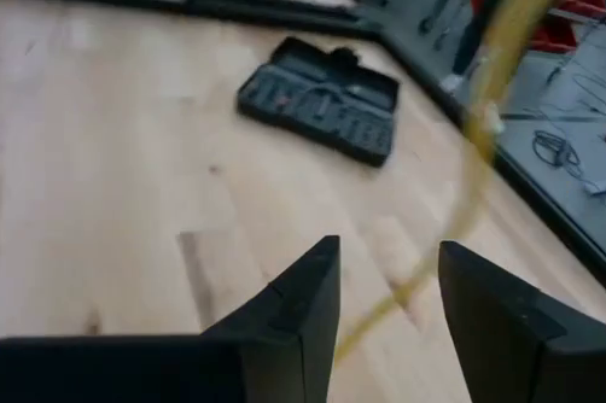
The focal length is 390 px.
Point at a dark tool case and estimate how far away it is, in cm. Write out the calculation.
Position in the image: (312, 94)
Opposite edges: (259, 67), (394, 120)
Apparent size = sqrt((394 - 259)**2 + (120 - 67)**2) = 145 px
True size ~ 15.4 cm
Distance = focal length * true size / apparent size = 390 * 15.4 / 145 = 41.4 cm
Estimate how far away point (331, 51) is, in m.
0.549
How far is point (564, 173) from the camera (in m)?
2.290
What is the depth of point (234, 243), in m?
0.269
